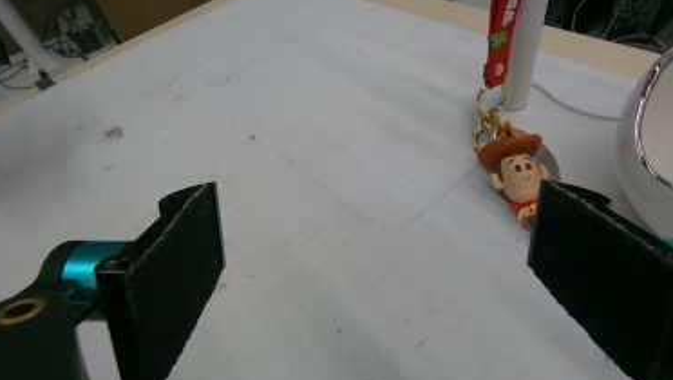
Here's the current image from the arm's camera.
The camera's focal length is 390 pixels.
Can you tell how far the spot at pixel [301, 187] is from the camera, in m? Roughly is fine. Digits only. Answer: 0.29
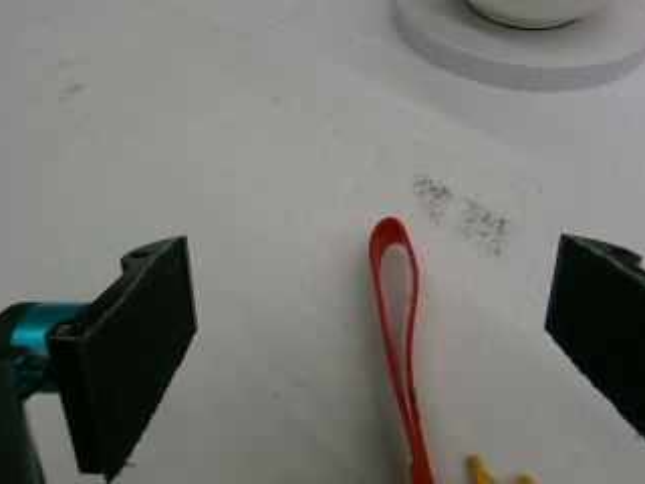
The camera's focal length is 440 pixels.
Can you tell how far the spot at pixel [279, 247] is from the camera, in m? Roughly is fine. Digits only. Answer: 0.19
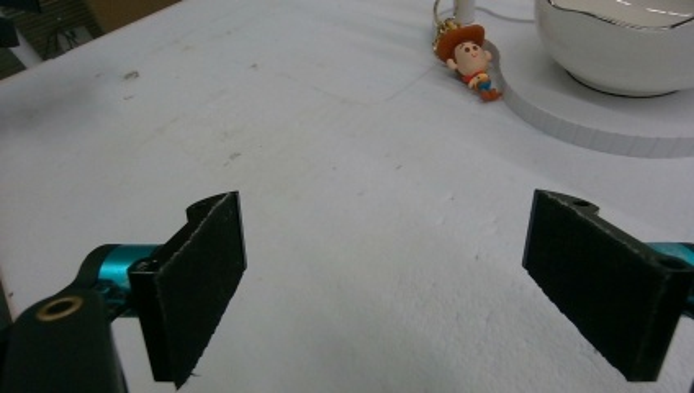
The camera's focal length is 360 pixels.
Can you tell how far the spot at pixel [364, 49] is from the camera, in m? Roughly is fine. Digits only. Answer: 0.35
